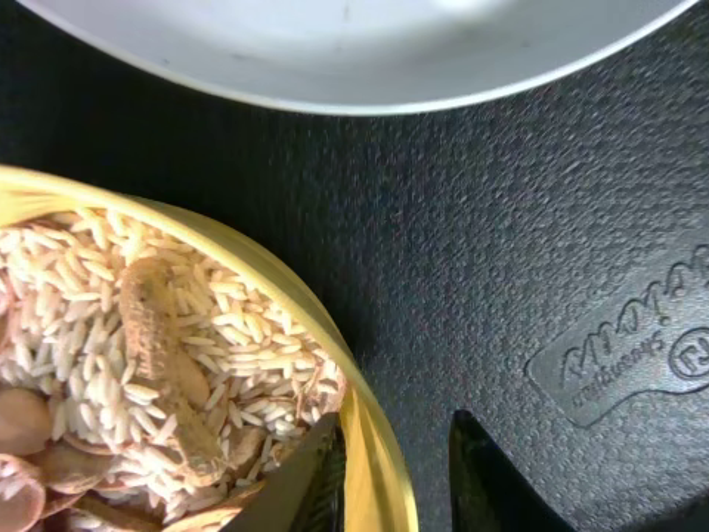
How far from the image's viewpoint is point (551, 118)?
10.6 cm

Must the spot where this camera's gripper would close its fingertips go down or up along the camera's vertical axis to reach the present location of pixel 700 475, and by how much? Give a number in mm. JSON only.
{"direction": "down", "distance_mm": 26}

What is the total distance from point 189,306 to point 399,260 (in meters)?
0.05

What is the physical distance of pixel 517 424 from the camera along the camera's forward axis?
0.13 m

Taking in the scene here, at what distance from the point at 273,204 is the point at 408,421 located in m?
0.07

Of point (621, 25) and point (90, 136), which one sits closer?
point (621, 25)

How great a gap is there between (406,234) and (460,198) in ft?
0.05

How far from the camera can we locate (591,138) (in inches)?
4.18

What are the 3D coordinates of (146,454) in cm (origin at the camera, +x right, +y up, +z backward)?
(-4.1, -3.8, -10.0)

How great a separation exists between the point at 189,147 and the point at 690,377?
13.9cm

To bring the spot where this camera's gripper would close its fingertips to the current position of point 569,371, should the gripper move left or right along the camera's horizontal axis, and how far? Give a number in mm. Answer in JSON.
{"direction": "right", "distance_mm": 48}

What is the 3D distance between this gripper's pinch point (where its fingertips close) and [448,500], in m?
0.05

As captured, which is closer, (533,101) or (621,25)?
(621,25)

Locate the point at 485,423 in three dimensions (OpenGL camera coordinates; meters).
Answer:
(0.035, -0.042, -0.126)

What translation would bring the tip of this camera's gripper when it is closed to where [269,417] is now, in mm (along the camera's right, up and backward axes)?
(-27, 0, -14)

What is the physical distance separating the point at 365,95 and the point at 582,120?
2.07 inches

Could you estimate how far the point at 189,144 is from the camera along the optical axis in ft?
0.37

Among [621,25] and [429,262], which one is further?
[429,262]

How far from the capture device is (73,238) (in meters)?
0.10

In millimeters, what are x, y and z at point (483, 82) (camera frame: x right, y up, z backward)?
(24, 34, -87)

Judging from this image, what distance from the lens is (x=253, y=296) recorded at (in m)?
0.10

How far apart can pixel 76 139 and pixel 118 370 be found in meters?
0.05

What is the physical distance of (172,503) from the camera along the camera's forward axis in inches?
4.09

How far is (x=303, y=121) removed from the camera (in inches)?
4.29

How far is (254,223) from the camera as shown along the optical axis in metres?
0.12
